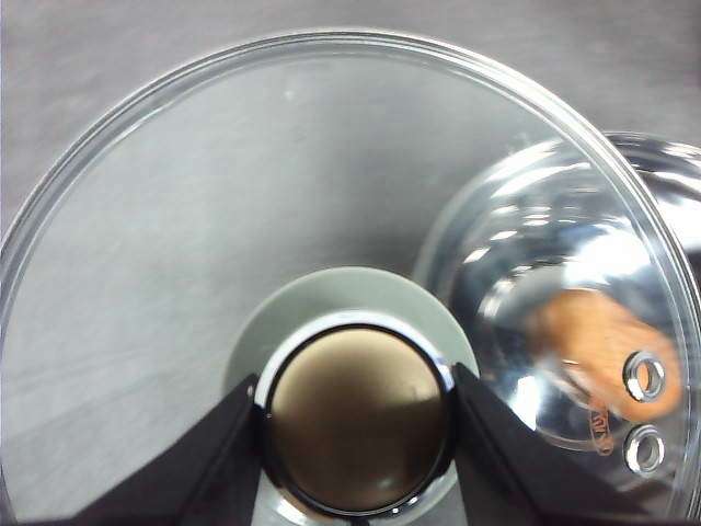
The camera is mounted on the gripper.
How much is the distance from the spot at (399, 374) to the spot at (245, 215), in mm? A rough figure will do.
364 millimetres

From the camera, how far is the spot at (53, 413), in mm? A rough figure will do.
408 millimetres

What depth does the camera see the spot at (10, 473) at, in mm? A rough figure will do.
397 millimetres

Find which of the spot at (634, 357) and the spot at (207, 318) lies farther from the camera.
the spot at (207, 318)

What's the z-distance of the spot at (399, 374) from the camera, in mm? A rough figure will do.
108 millimetres

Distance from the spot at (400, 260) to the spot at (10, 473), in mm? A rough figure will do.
361 millimetres

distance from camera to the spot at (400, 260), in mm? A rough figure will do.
435 millimetres

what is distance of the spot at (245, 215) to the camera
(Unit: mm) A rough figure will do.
447 millimetres

